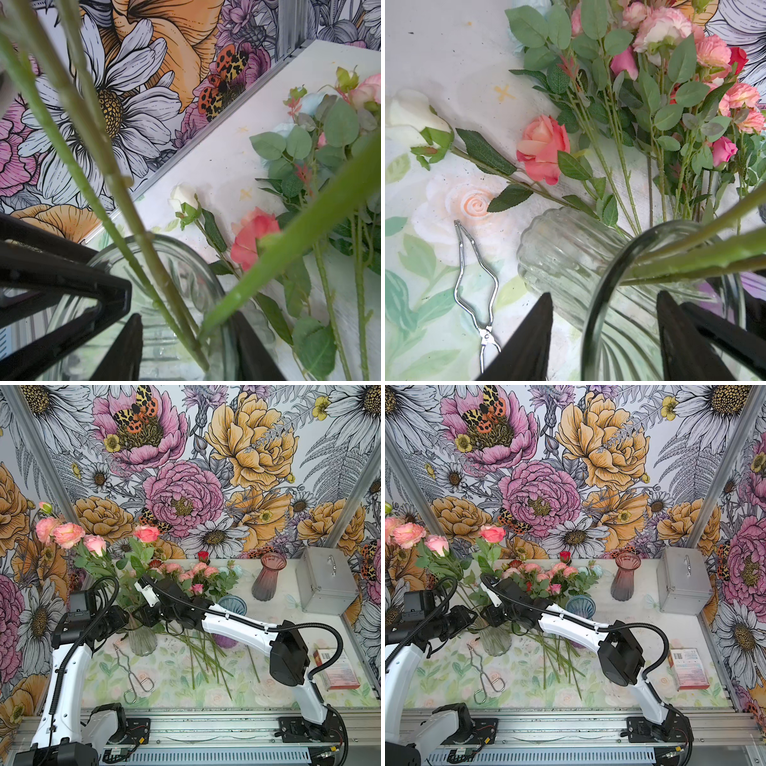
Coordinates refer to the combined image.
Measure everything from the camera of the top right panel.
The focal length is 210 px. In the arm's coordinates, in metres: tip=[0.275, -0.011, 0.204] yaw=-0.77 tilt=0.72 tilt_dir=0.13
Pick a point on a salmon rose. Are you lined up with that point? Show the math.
Salmon rose: pixel (543, 148)
Spot straight below the gripper: (533, 238)
Gap right in the picture ~ 0.001 m
Gap up in the picture ~ 0.097 m
Picture right, in the arm's axes = (cos(yaw), sin(yaw)) = (cos(-0.77), sin(-0.77)) = (0.718, -0.696)
Picture up, in the arm's axes = (-sin(yaw), cos(yaw)) = (0.696, 0.718)
Move = gap right * picture right + gap up * picture up = 0.001 * (0.718, -0.696) + 0.097 * (0.696, 0.718) = (0.068, 0.069) m
New position = tip + move = (0.275, -0.011) + (0.068, 0.069) = (0.343, 0.058) m
Length of the move = sqrt(0.068**2 + 0.069**2) = 0.097 m
Lined up (within 0.02 m)? 0.097 >= 0.02, so no
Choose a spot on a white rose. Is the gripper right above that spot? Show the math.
White rose: pixel (408, 116)
Spot straight below the gripper: (533, 238)
Gap right in the picture ~ -0.112 m
Gap up in the picture ~ 0.113 m
Picture right, in the arm's axes = (cos(yaw), sin(yaw)) = (cos(-0.77), sin(-0.77)) = (0.718, -0.696)
Picture up, in the arm's axes = (-sin(yaw), cos(yaw)) = (0.696, 0.718)
Move = gap right * picture right + gap up * picture up = -0.112 * (0.718, -0.696) + 0.113 * (0.696, 0.718) = (-0.002, 0.159) m
New position = tip + move = (0.275, -0.011) + (-0.002, 0.159) = (0.273, 0.148) m
Length of the move = sqrt((-0.002)**2 + 0.159**2) = 0.159 m
Lined up (within 0.02 m)? 0.159 >= 0.02, so no
